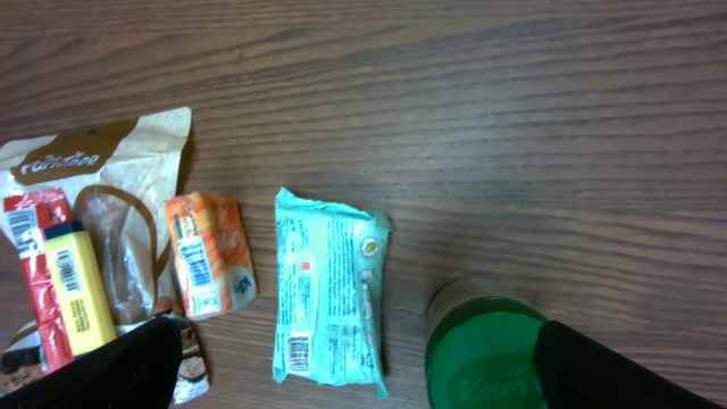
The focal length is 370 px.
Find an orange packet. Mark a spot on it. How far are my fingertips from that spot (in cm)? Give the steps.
Where the fingertips would meet: at (359, 338), depth: about 9.5 cm
Orange packet: at (216, 276), depth: about 21.8 cm
Ahead = object depth - fingertip depth = 21.8 - 9.5 = 12.3 cm
Right of the fingertips: about -8.5 cm
Down from the fingertips: about 0.9 cm
Distance = sqrt(ahead^2 + right^2 + down^2) = sqrt(12.3^2 + (-8.5)^2 + 0.9^2) = 15.0 cm
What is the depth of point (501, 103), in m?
0.237
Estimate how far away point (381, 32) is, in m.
0.252
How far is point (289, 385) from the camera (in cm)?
25.9
